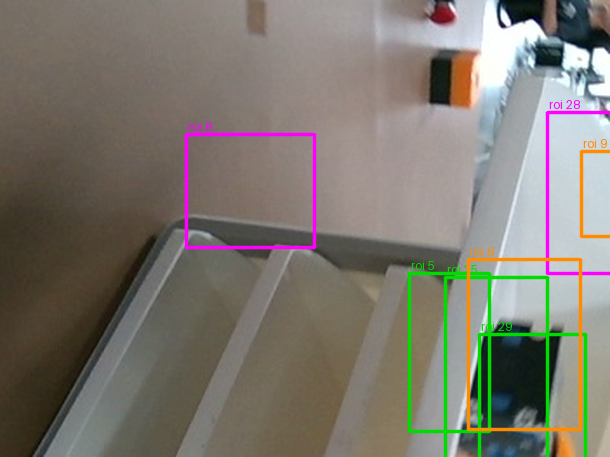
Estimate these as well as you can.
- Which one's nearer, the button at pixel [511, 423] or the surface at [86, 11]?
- the button at pixel [511, 423]
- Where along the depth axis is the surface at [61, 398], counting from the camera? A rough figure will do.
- 355 mm
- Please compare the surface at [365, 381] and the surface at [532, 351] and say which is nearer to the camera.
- the surface at [532, 351]
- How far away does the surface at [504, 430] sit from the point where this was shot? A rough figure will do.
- 214 mm
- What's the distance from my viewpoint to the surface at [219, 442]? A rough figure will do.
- 325 mm
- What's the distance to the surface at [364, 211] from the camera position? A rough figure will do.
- 816 mm
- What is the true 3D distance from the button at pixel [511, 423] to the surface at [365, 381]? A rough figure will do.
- 112 mm
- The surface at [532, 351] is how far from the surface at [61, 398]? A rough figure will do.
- 246 mm
